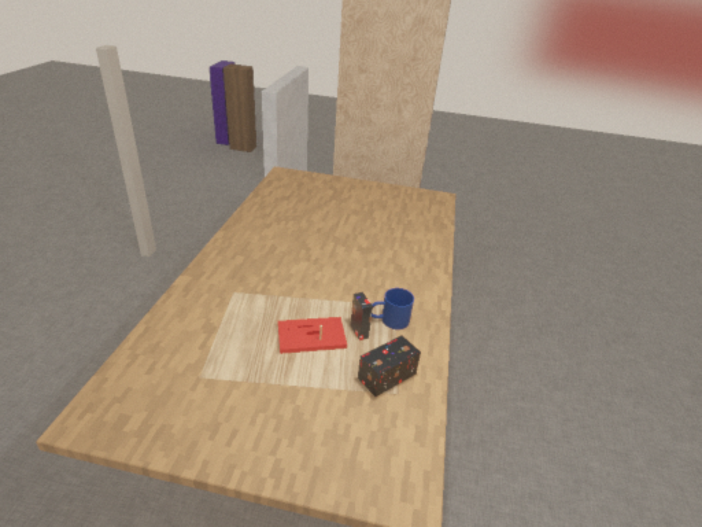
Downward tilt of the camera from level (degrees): 35°
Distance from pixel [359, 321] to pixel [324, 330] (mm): 96 millimeters
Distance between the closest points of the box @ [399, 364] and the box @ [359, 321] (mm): 87 millimeters
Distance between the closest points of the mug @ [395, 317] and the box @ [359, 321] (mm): 19 millimeters
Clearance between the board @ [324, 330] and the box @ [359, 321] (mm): 22 millimeters
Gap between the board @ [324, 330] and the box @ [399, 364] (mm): 88 millimeters
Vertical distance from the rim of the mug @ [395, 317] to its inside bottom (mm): 76 millimeters
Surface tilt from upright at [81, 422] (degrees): 90°
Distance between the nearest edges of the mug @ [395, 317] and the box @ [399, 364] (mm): 94 millimeters
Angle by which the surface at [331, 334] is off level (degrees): 0°
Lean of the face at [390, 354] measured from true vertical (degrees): 90°
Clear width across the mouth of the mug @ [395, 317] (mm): 72 millimeters
